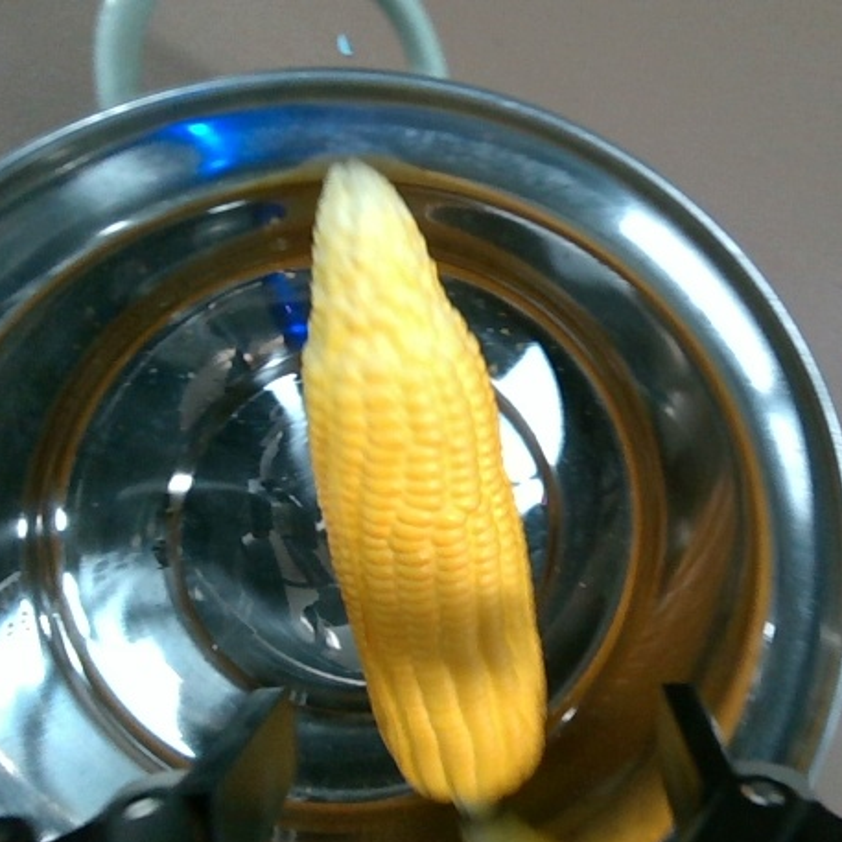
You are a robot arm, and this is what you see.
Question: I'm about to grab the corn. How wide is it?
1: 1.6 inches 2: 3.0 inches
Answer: 1

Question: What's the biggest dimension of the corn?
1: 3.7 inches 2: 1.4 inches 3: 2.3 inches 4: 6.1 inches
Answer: 4

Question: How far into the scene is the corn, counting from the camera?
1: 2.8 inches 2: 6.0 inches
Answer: 2

